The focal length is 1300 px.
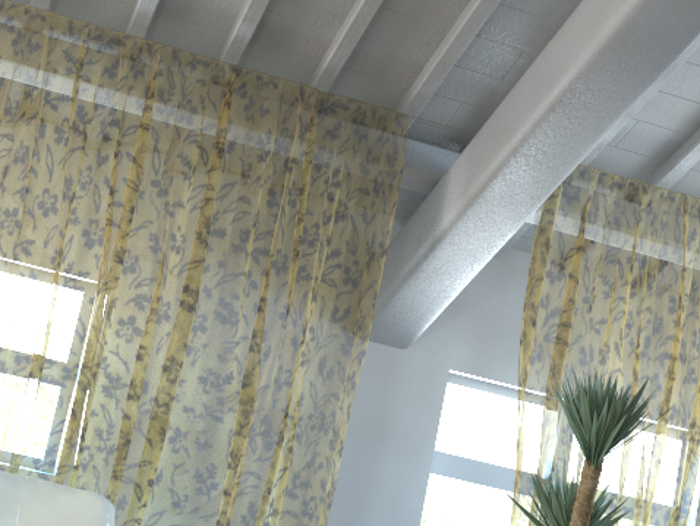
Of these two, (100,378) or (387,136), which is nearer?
(100,378)

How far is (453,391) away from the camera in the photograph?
6846 mm

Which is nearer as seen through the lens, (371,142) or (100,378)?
(100,378)

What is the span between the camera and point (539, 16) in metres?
5.44

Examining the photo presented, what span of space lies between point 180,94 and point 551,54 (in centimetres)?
650

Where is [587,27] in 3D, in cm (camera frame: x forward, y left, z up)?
(485, -87, 87)

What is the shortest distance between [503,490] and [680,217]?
6.32 m

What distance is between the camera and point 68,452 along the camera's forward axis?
563 inches

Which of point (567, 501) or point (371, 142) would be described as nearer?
point (567, 501)

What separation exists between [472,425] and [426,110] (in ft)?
5.91

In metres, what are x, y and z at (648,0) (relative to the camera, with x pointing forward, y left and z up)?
(4.56, -1.02, 0.90)

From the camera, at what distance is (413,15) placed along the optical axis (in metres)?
5.45

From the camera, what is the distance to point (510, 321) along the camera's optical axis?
6.81 m

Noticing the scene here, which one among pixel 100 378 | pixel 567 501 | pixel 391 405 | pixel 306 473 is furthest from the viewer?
pixel 306 473

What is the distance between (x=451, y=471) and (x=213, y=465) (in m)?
4.53

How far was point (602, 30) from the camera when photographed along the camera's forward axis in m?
4.73

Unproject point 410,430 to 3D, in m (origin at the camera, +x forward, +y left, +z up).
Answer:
(6.59, -0.30, -0.83)

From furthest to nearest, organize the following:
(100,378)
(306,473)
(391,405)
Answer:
1. (306,473)
2. (100,378)
3. (391,405)

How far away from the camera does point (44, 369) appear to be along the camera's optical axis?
35.5 feet

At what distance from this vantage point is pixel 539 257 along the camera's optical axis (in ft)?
55.8

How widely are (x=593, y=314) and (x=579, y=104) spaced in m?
7.63

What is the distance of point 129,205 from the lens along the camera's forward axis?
51.4 ft

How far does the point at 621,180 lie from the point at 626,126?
6.51 metres
